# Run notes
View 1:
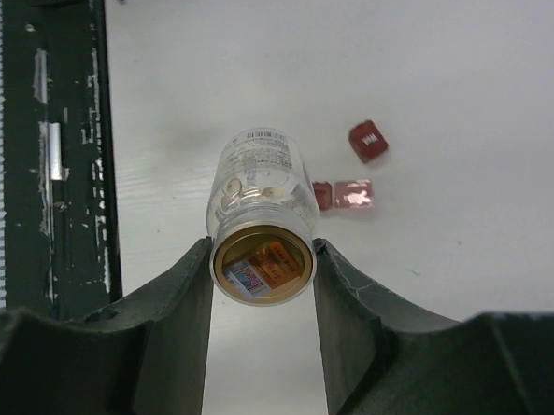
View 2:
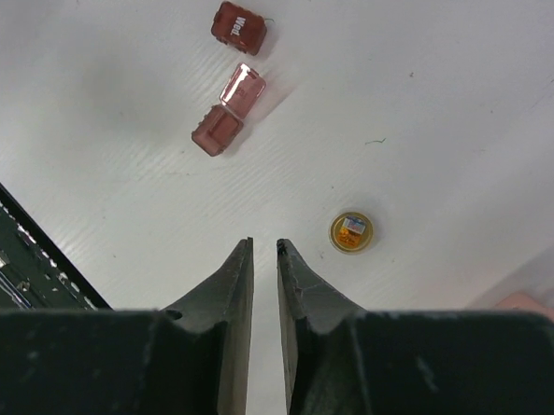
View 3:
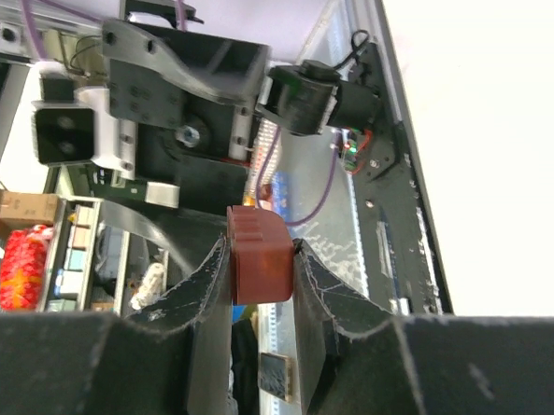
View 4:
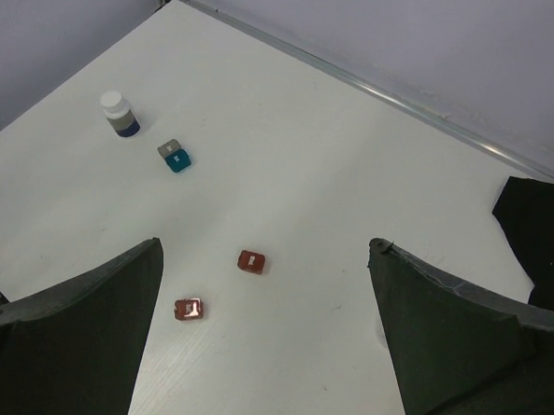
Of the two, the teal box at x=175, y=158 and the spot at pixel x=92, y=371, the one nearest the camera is the spot at pixel x=92, y=371.
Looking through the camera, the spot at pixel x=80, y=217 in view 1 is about 39.5 cm away.
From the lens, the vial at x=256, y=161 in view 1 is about 15.9 cm away.
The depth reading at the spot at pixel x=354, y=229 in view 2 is 30.8 cm.
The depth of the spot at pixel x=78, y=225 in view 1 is 39.4 cm.
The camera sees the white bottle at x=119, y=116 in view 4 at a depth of 64.8 cm.
